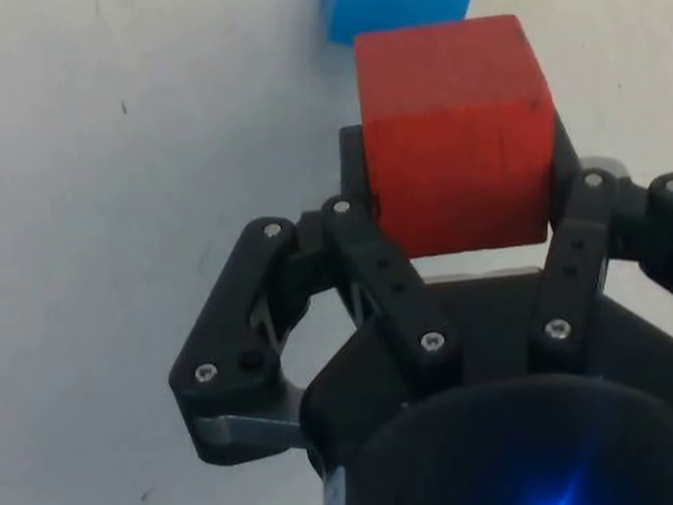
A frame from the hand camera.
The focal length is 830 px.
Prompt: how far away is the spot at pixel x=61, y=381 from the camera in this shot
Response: 0.457 m

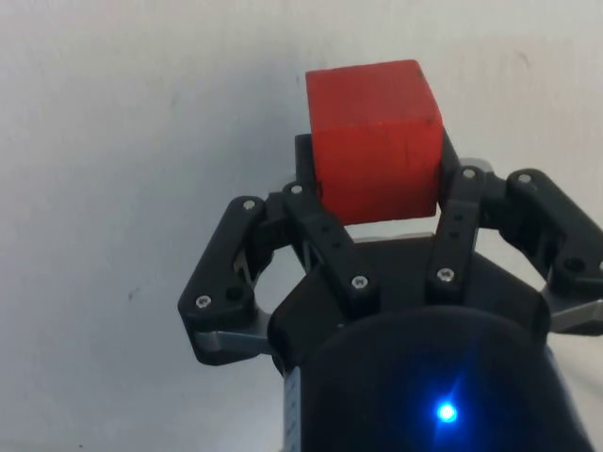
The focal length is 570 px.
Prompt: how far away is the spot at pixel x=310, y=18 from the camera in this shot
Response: 0.354 m

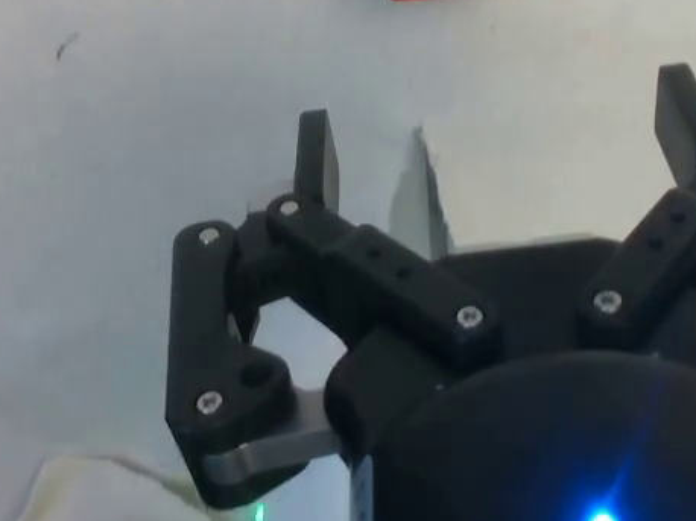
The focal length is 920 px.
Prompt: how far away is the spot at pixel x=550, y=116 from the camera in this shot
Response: 0.407 m

